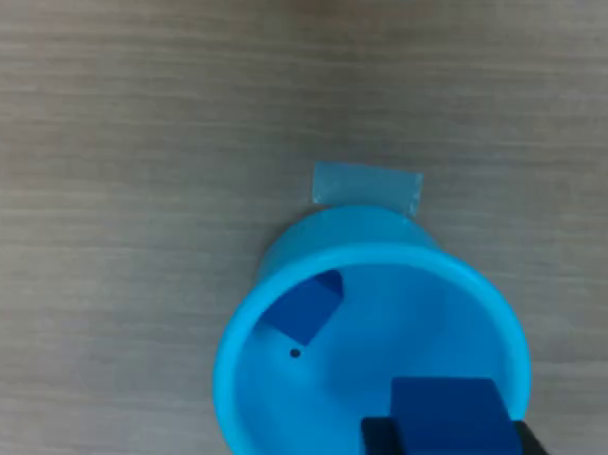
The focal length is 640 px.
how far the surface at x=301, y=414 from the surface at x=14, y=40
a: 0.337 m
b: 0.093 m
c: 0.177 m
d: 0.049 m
c
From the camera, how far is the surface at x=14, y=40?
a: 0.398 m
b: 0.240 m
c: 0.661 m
b
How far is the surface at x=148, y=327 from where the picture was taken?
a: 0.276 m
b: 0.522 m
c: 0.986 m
a
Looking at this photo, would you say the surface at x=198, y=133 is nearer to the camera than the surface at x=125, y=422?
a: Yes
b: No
a
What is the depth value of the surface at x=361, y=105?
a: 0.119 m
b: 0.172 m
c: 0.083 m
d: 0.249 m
d
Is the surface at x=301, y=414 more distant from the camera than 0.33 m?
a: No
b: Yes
a
